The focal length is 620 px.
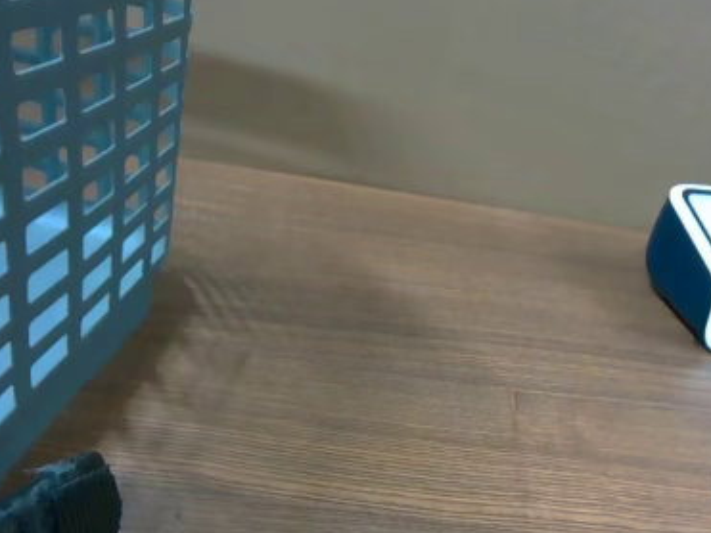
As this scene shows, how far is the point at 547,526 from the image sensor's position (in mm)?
297

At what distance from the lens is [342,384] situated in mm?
373

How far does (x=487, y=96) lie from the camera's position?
0.567 m

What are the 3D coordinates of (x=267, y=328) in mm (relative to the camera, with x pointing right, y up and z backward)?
(-55, -40, -413)

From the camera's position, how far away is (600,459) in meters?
0.338

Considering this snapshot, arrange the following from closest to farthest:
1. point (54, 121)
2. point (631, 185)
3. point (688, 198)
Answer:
point (54, 121) → point (688, 198) → point (631, 185)

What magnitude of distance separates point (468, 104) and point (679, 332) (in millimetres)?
276

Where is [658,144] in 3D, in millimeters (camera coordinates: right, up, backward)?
(293, 118, -569)

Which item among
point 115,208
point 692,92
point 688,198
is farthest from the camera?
point 692,92

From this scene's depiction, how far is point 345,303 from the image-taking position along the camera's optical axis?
1.470 feet

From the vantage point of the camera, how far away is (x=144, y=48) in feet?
0.959

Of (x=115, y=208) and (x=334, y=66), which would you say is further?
(x=334, y=66)

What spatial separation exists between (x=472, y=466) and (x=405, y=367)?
0.085 m

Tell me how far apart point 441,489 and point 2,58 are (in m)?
0.257

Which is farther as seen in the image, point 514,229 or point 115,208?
point 514,229

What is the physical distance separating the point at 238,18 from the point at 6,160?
1.270ft

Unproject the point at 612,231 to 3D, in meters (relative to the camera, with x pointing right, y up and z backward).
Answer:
(0.261, 0.036, -0.605)

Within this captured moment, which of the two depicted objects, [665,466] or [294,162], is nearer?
[665,466]

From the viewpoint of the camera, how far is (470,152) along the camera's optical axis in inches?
23.52

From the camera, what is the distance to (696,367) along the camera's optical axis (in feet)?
1.385

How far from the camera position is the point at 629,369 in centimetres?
41.3

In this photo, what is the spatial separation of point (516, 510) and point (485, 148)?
1.239 feet

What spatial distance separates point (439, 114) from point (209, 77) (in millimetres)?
214
